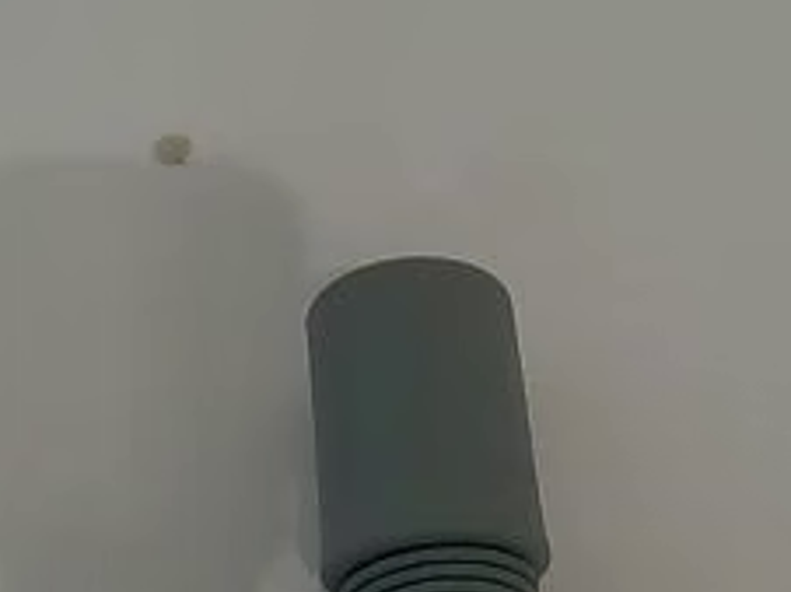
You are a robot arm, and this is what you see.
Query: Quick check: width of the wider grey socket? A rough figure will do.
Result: ~28 mm
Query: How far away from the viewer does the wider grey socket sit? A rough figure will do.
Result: ~170 mm
